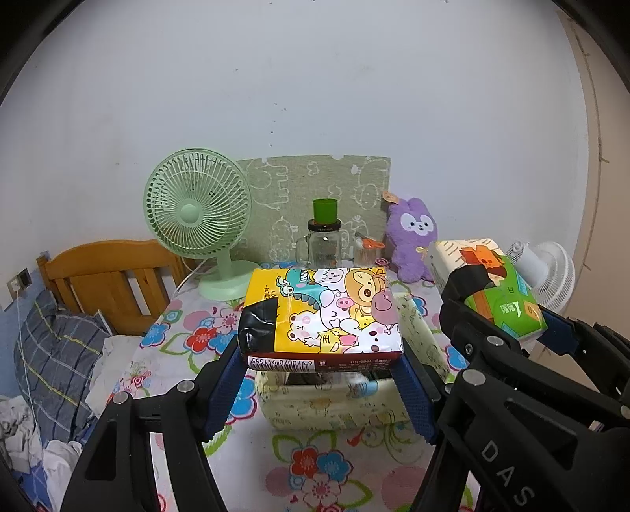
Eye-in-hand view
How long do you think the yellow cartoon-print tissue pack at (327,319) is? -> approximately 7.2 cm
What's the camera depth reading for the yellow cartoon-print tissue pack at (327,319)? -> approximately 10.6 cm
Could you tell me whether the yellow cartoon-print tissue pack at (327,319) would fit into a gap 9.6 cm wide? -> yes
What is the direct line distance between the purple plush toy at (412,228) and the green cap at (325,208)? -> approximately 21.9 cm
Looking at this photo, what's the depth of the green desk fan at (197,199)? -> approximately 35.6 cm
